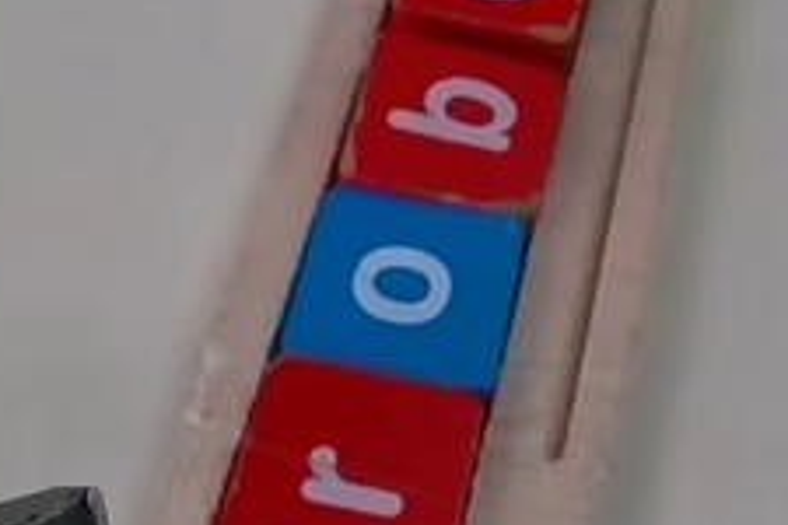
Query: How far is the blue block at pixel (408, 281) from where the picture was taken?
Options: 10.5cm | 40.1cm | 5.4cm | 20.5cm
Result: 20.5cm
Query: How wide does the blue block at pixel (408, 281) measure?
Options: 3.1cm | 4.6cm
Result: 3.1cm
